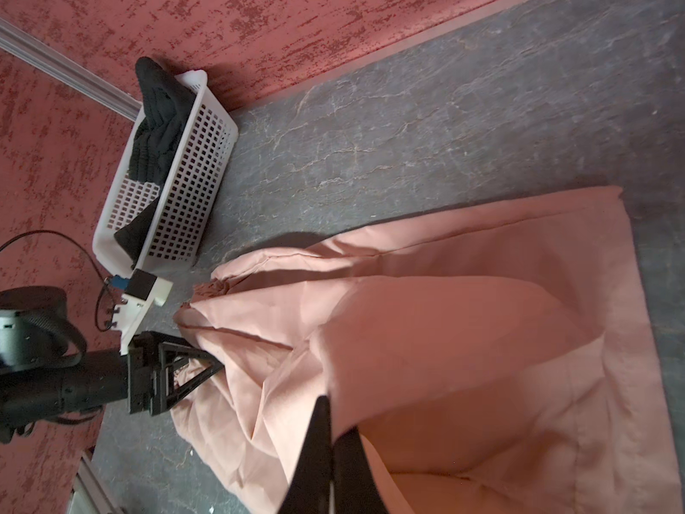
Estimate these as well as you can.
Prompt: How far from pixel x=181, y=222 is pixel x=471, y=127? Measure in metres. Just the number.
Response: 0.449

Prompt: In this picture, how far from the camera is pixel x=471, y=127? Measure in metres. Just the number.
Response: 0.303

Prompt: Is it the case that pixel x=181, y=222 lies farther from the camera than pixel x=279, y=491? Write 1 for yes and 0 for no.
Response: 1

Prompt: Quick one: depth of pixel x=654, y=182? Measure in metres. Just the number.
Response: 0.221

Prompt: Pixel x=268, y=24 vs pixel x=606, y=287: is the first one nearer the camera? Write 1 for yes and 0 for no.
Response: 0

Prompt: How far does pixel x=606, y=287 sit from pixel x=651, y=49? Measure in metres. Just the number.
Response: 0.184

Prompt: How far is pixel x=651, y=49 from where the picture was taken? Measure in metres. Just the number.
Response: 0.238

